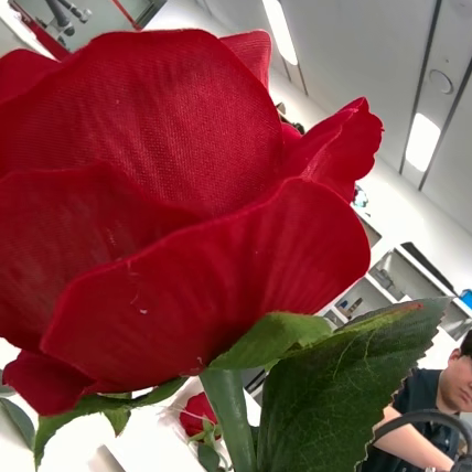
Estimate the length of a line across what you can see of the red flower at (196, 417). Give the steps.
True span ≈ 5.5 cm
Edges: (188, 400), (203, 429)
Span in pixels = √((203 - 188)² + (429 - 400)²) = 33 px
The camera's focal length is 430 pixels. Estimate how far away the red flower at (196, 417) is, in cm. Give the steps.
Distance from the camera = focal length · true span / span in pixels = 430 · 5.5 / 33 = 71.7 cm
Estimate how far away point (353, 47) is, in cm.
409.8
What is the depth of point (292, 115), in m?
5.798
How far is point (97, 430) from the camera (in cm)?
58.2
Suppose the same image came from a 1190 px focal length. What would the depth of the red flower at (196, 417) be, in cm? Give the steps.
Distance from the camera = focal length · true span / span in pixels = 1190 · 5.5 / 33 = 198.3 cm
